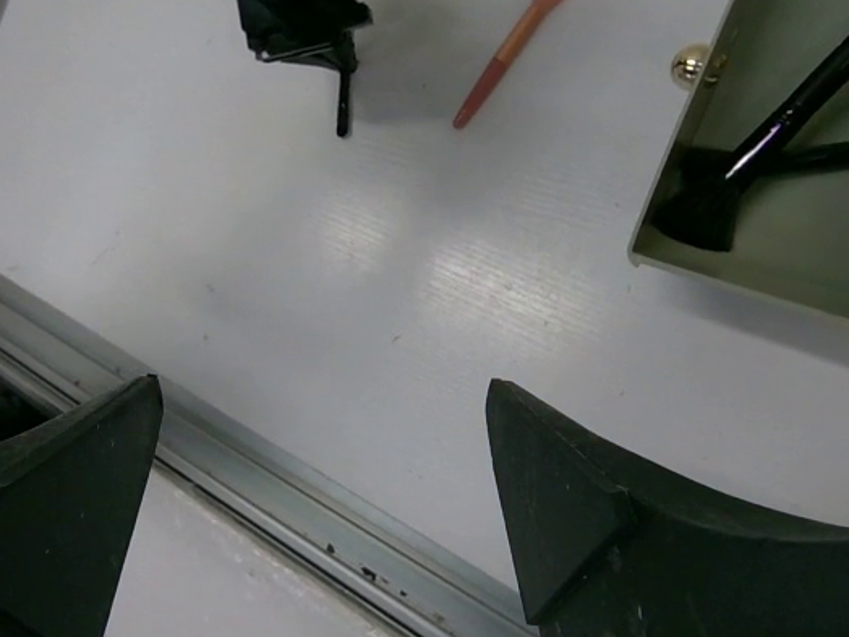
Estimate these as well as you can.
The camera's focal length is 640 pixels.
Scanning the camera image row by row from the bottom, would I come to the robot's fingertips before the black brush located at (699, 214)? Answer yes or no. Yes
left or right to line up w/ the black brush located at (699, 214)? right
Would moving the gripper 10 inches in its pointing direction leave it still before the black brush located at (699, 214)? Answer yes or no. No
